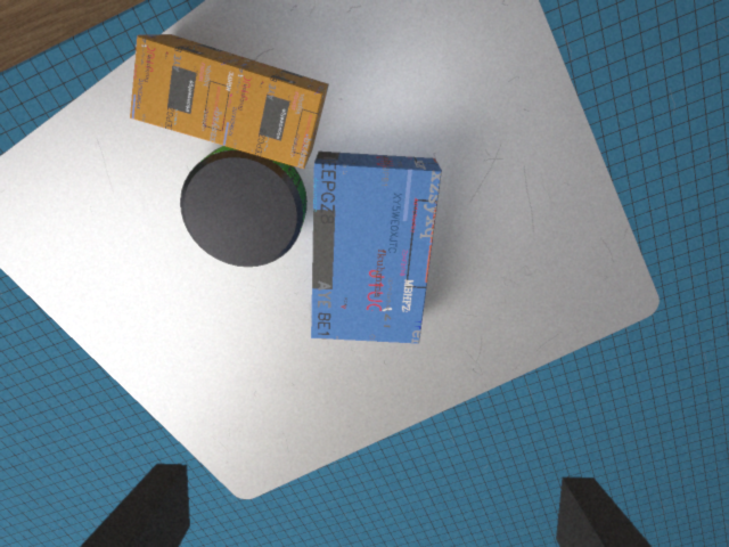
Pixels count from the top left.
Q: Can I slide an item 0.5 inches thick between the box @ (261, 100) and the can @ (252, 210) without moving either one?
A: no
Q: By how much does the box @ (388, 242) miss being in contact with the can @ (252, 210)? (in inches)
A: 0.3 inches
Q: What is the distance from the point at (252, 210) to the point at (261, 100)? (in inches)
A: 3.1 inches
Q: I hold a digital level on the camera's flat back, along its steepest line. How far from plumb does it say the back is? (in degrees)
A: 64°
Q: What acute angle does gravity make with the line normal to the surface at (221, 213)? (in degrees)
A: 0°
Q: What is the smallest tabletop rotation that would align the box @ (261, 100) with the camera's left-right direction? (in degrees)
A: 17°
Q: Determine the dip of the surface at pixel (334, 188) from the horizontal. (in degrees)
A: 0°
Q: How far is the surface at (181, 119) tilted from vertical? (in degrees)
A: 90°
